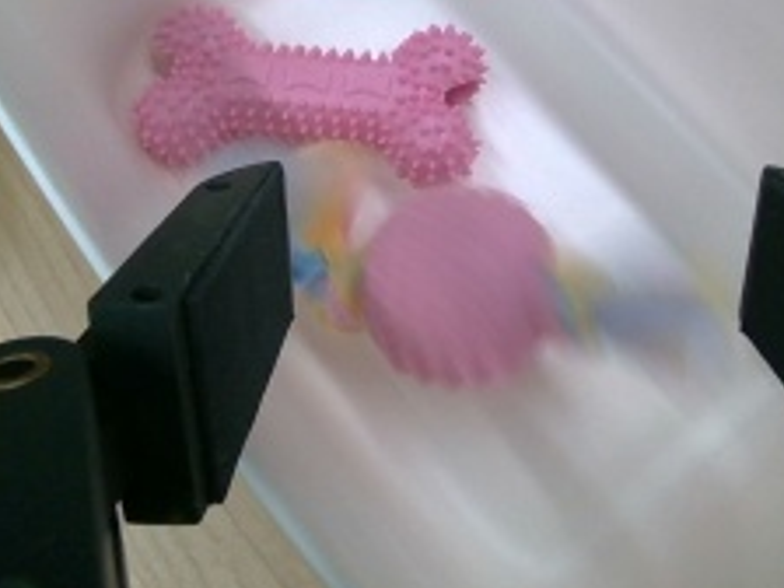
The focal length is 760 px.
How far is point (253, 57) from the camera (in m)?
0.26
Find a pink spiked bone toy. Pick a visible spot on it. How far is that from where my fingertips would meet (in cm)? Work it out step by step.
Where the fingertips would meet: at (517, 236), depth ≈ 11.2 cm
Pink spiked bone toy: at (302, 96), depth ≈ 25.3 cm
Ahead = object depth - fingertip depth = 25.3 - 11.2 = 14.1 cm
Right of the fingertips ≈ -6.0 cm
Down from the fingertips ≈ -3.8 cm
Distance = √(ahead² + right² + down²) = √(14.1² + (-6.0)² + (-3.8)²) = 15.8 cm
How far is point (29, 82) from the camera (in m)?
0.17
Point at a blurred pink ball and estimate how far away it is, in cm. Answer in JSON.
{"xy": [460, 285], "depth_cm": 21.4}
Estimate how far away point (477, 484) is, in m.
0.24
